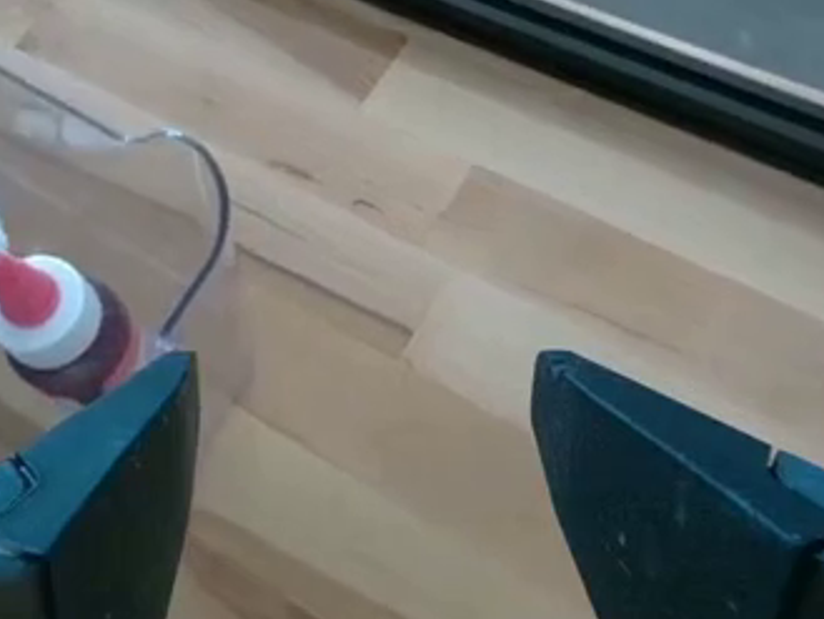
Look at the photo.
### If someone said the camera shows the red-capped bottle at (56,319) on the gripper's right, would you agree or disagree?
disagree

### If the camera panned right, would the red-capped bottle at (56,319)'s distance from the centre of the view grow?
yes

